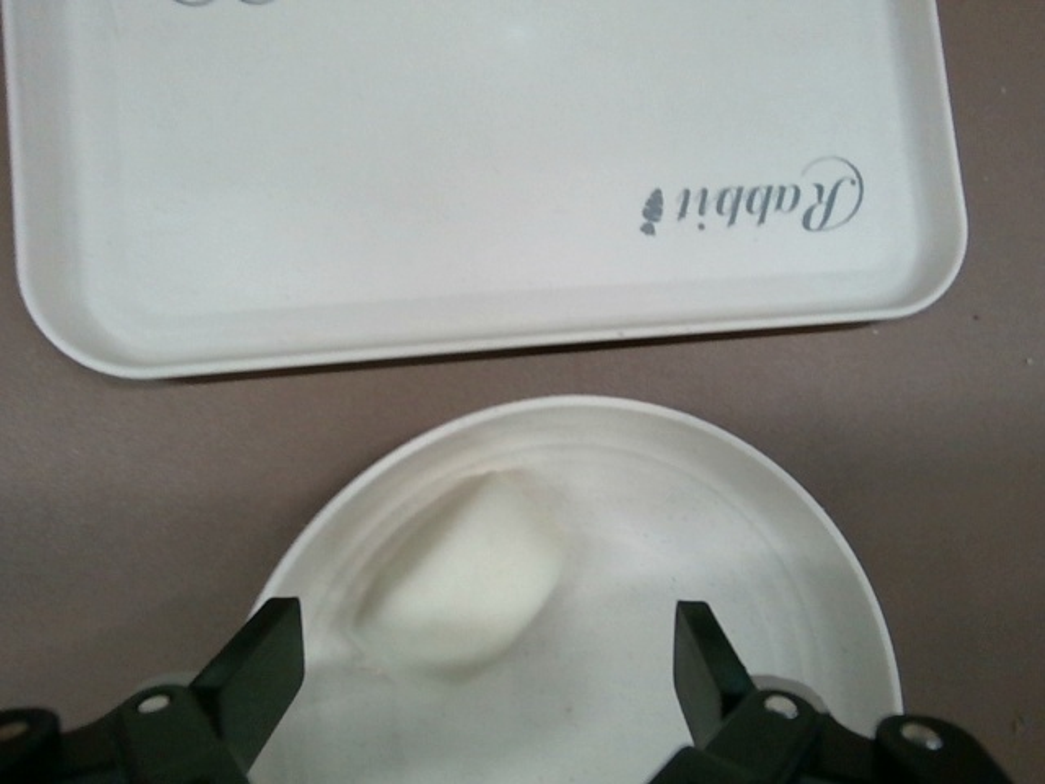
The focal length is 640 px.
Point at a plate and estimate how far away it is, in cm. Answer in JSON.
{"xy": [673, 513], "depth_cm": 20.1}
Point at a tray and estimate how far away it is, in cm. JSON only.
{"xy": [281, 183], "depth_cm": 19.8}
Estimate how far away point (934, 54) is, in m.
0.228
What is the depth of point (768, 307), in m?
0.217
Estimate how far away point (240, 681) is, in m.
0.119
